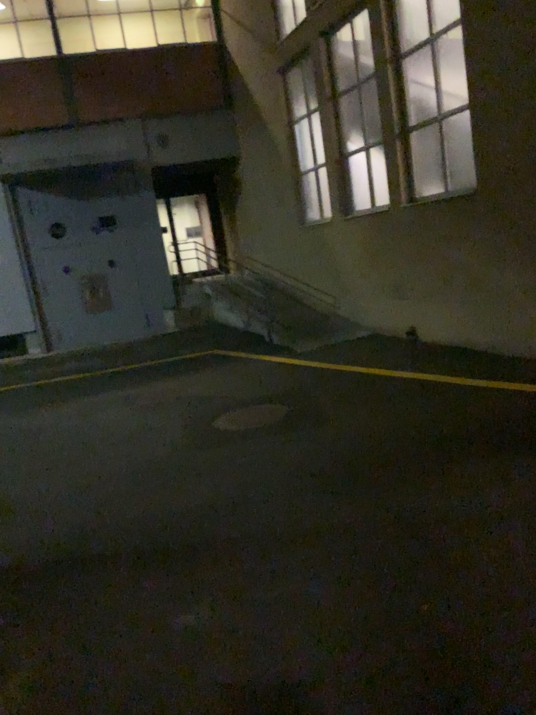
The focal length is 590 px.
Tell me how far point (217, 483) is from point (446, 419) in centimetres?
187

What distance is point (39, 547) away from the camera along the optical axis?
3549 millimetres

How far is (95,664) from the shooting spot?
2.40 metres

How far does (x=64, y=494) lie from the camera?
4.41m

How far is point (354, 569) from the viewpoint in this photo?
2.77 metres

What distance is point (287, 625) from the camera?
8.00 feet

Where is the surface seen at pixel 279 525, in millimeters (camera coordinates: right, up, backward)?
(70, -992, -3357)

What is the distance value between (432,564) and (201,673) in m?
1.14

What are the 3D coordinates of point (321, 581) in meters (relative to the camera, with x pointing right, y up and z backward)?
(0.25, -1.06, -2.72)

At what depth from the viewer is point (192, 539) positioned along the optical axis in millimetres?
3369

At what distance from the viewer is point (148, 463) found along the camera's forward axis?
15.9ft

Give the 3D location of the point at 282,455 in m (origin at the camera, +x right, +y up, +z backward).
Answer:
(0.12, -0.80, -4.50)

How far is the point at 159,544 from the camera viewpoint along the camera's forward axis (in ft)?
11.1

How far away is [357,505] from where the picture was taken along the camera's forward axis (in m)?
3.44

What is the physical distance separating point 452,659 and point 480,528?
973mm

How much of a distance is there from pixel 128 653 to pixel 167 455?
8.47 feet
